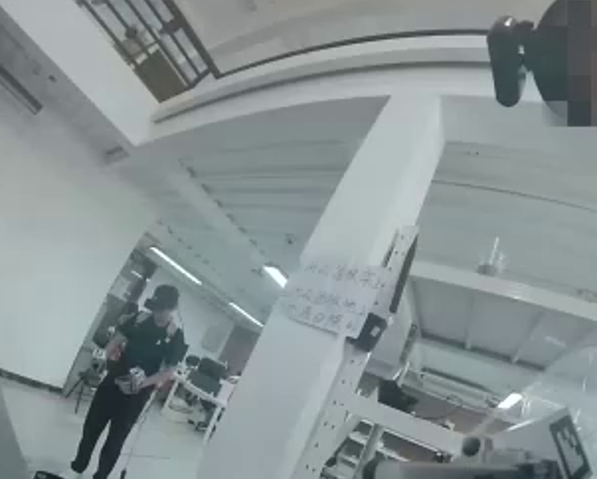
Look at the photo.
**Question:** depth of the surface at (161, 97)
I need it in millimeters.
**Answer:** 2996

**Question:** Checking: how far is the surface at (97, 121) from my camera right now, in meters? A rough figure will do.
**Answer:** 2.58

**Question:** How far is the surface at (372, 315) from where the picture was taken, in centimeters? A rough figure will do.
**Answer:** 74

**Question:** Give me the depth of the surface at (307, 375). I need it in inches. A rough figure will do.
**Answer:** 26

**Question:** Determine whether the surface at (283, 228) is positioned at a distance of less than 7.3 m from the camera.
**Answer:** yes

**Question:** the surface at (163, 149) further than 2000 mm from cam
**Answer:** yes

